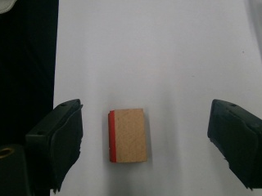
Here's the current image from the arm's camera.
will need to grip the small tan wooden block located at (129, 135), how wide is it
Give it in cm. 2.6 cm
